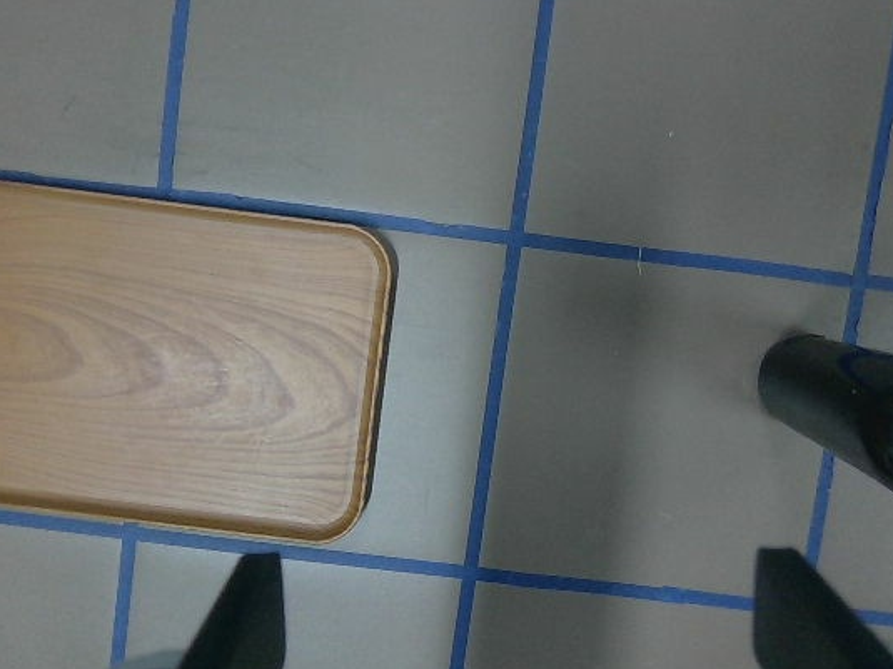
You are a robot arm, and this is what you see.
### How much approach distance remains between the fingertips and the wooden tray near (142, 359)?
37.4 centimetres.

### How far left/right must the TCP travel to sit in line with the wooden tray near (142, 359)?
Left 22.8 centimetres.

